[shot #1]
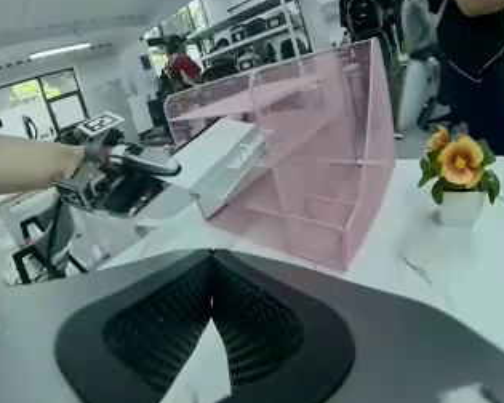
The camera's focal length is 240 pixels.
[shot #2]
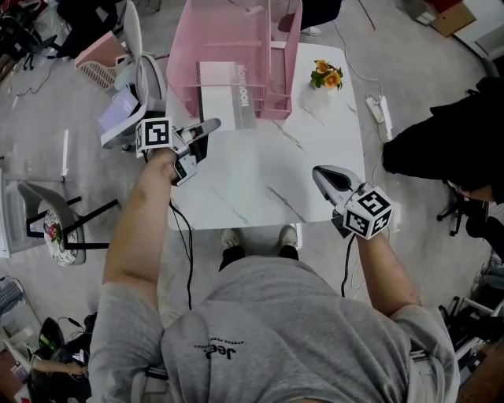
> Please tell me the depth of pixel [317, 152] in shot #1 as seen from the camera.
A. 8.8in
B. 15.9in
B
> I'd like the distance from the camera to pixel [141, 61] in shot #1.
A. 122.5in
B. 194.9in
B
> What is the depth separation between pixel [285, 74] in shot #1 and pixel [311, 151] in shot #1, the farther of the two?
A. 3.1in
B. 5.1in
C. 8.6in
A
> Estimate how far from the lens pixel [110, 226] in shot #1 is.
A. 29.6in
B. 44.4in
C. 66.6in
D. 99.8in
D
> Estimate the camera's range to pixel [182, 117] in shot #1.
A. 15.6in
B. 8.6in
A
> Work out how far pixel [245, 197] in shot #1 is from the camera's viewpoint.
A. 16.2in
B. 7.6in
A
